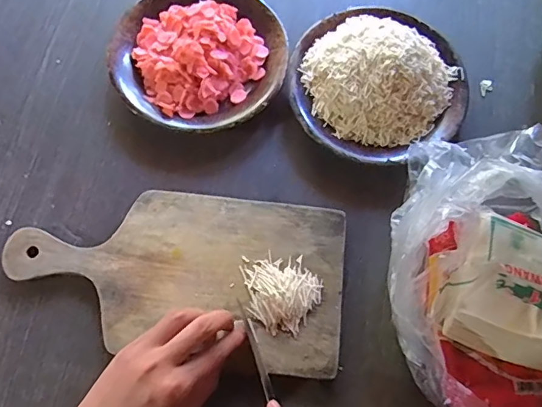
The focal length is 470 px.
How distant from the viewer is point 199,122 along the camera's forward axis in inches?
19.36

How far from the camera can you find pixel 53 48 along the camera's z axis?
0.549 metres

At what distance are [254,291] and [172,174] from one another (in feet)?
0.504

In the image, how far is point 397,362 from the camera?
1.429ft

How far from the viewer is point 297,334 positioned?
1.422 ft

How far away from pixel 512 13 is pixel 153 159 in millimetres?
462

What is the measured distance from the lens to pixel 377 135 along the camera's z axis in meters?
0.487

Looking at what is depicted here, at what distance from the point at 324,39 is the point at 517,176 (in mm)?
256

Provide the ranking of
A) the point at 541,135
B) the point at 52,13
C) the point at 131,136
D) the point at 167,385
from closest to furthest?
1. the point at 167,385
2. the point at 541,135
3. the point at 131,136
4. the point at 52,13

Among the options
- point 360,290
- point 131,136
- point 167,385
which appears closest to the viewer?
point 167,385

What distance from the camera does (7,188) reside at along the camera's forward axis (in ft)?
1.623

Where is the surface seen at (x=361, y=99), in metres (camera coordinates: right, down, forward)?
(0.091, -0.104, 0.473)

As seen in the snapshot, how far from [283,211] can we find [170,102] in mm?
166

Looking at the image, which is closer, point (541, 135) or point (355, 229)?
point (541, 135)

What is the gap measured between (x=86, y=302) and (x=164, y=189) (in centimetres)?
13.1

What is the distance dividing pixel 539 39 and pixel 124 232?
0.518 metres

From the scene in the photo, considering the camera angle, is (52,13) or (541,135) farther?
(52,13)

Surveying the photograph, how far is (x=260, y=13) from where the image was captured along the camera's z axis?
532 millimetres

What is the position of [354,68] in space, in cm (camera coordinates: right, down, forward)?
(8.4, -13.5, 47.1)

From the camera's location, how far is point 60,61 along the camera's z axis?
21.30 inches

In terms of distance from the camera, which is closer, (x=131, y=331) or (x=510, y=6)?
(x=131, y=331)

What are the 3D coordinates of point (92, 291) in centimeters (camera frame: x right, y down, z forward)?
(-17.1, 8.4, 46.3)

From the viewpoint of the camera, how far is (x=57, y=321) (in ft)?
1.497
